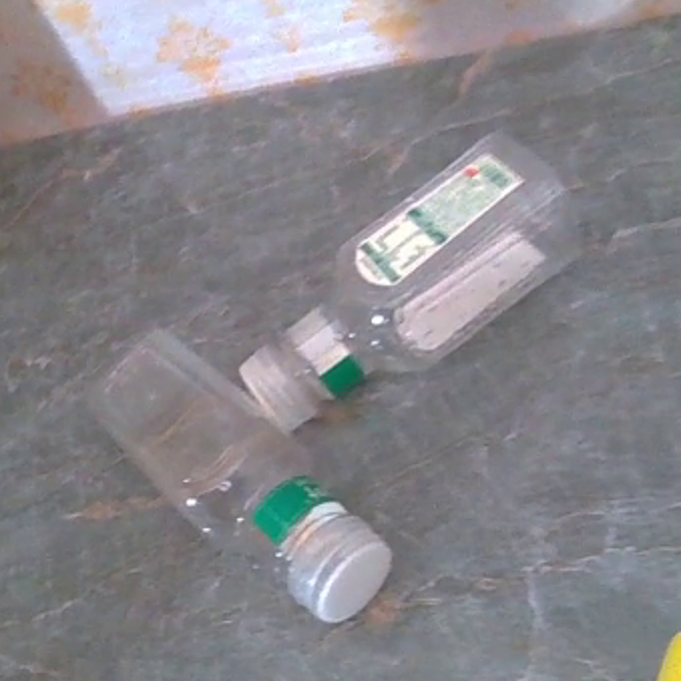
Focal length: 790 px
Looking through the back of a transparency of this image, is the green-banded bottle near (x=236, y=481) on the left or right of the labelled bottle near (x=446, y=260)? Right.
Could the gripper sweep through the whole right half of the photo and hit the labelled bottle near (x=446, y=260)? Yes.
Is it true that the green-banded bottle near (x=236, y=481) is anywhere but the left half of the image? No.
